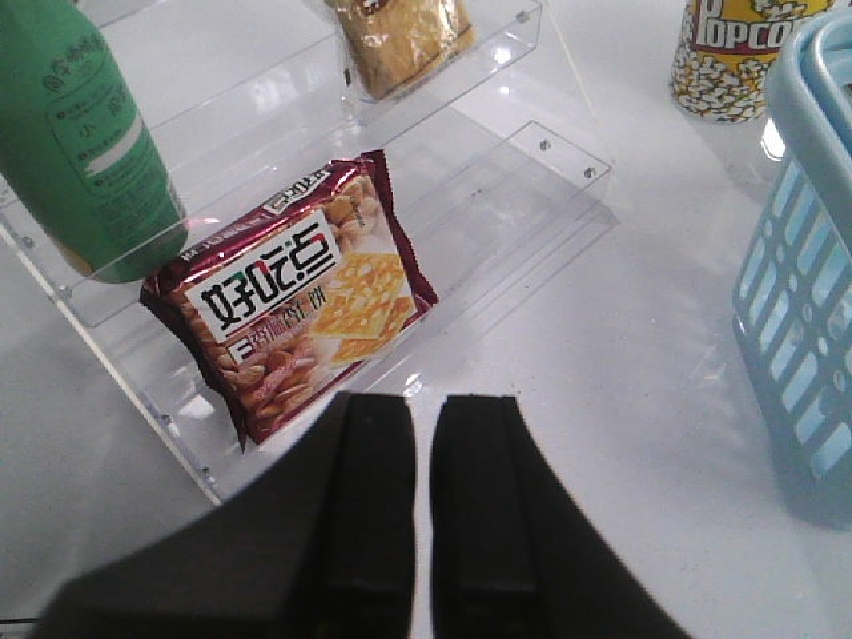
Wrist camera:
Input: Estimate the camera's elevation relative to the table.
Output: It's 14.6 in up.
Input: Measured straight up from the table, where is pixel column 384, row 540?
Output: Its height is 11.5 in.
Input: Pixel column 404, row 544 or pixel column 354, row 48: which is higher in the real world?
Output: Pixel column 404, row 544 is higher.
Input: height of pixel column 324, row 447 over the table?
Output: Its height is 11.2 in.
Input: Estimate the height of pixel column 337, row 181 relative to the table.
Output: It's 5.0 in up.
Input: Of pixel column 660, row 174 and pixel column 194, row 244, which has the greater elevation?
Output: It's pixel column 194, row 244.
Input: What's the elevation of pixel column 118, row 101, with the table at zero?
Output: Its height is 7.7 in.
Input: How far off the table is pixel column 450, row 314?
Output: It's 0.0 in up.
